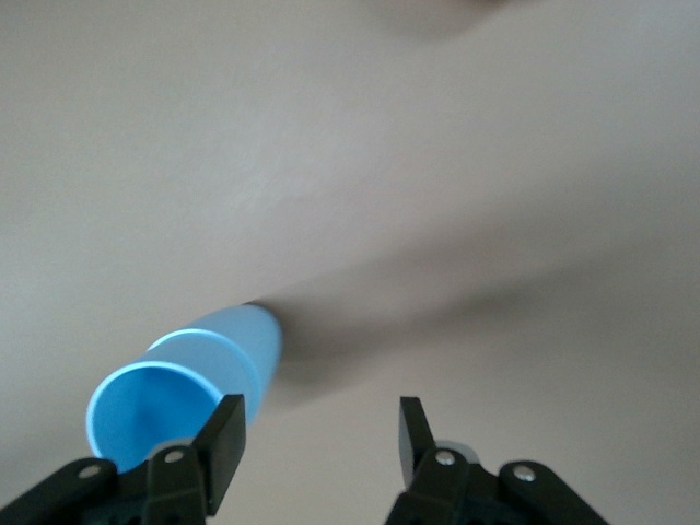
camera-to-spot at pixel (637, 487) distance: 36.5cm.
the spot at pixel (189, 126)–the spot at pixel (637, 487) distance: 48.9cm.
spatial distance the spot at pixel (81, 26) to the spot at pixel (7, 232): 18.9cm.
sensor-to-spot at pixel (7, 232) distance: 37.3cm.
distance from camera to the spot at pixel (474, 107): 32.3cm.
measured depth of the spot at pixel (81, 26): 33.6cm.
